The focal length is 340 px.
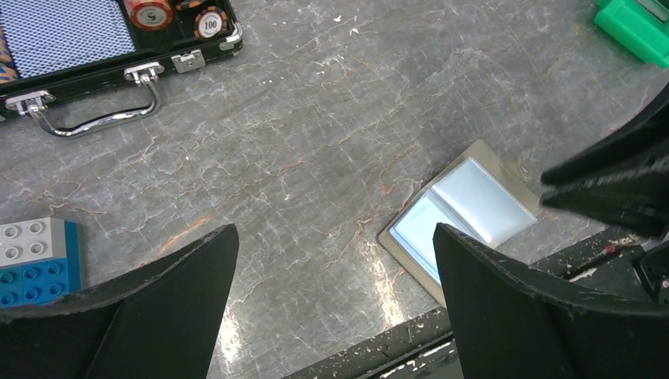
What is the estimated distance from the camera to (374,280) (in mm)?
350

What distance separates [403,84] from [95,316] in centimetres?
39.4

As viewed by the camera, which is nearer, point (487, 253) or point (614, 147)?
point (487, 253)

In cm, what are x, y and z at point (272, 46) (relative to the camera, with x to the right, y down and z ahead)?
(-7.6, -16.3, 38.5)

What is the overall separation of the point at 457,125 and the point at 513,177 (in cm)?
9.1

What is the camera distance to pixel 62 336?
0.055 m

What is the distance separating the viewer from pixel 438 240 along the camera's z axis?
14.5 centimetres

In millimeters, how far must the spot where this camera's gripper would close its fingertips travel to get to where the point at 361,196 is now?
219

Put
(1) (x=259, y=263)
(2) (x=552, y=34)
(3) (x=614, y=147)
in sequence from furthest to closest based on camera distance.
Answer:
1. (2) (x=552, y=34)
2. (1) (x=259, y=263)
3. (3) (x=614, y=147)

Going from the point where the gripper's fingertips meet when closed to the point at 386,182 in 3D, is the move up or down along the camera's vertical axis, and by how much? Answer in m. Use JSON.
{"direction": "up", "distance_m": 0.027}

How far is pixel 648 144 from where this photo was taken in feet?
0.815

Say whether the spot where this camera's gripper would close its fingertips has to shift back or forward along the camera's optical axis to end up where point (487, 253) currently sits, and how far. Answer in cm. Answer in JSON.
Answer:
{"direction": "back", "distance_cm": 4.1}

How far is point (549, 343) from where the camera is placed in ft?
0.227

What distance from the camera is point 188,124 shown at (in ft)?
1.140

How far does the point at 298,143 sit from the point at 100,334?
313mm

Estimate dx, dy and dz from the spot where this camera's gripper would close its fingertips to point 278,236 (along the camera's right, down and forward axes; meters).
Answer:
(-0.060, 0.027, 0.192)

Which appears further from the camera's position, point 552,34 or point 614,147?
point 552,34

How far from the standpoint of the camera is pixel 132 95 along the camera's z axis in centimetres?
34.2

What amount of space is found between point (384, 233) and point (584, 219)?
25.9cm

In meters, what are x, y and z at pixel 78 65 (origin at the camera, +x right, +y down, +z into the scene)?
(-0.240, -0.116, 0.311)

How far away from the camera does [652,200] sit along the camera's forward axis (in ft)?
0.778

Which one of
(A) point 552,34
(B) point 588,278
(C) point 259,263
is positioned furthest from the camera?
(A) point 552,34

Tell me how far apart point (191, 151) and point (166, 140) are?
2.7 cm

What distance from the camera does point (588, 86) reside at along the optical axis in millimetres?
463

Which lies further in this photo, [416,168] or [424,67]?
[424,67]

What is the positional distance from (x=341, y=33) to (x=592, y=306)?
40.5 centimetres

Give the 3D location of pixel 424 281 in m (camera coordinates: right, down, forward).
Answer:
(0.088, 0.094, 0.357)
